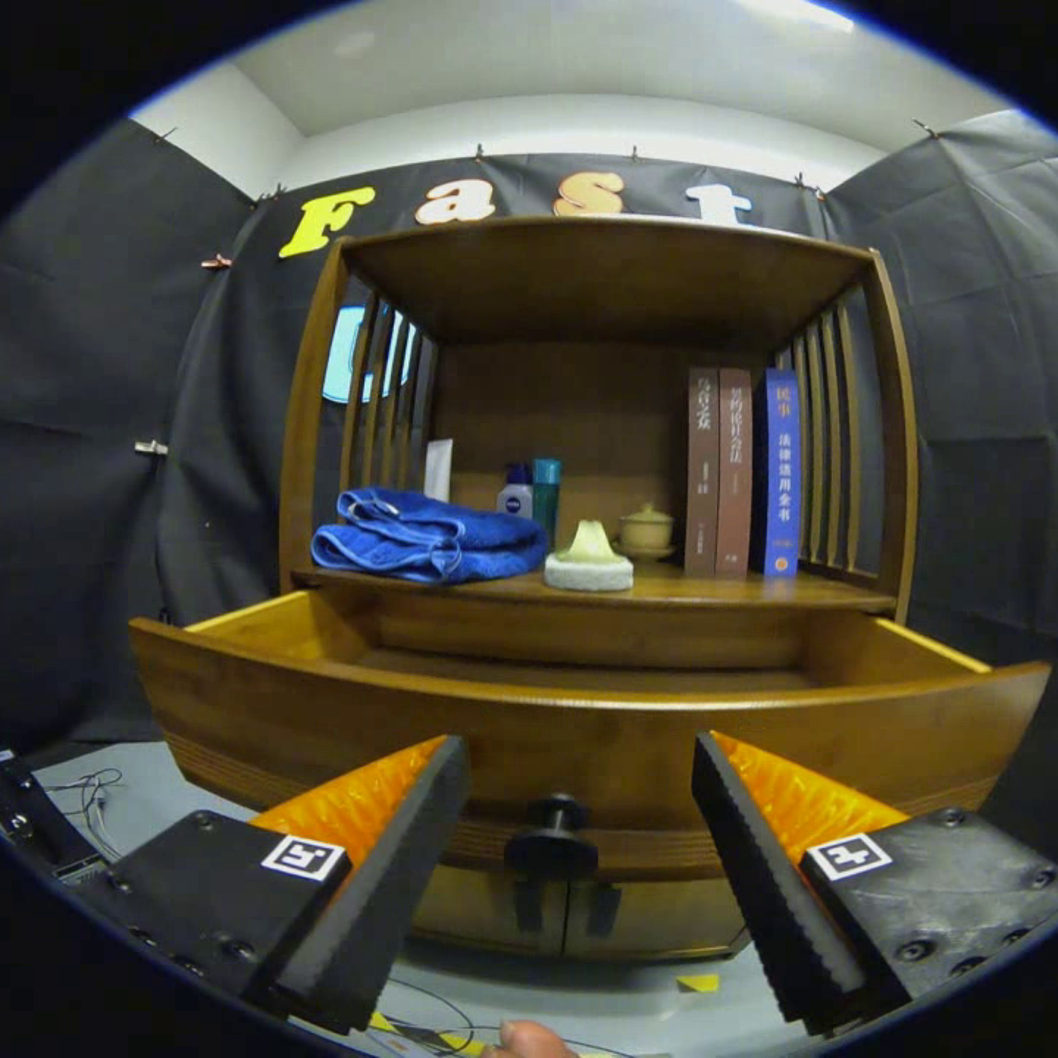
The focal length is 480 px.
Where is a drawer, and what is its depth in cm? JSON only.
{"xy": [589, 720], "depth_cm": 17.3}
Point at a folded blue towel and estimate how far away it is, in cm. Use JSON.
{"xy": [428, 537], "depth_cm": 40.2}
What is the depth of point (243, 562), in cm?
106.9
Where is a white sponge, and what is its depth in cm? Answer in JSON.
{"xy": [588, 573], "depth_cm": 37.5}
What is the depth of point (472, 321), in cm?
60.1
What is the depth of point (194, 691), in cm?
18.7
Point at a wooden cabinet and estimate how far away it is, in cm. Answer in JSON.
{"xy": [597, 279], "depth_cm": 46.9}
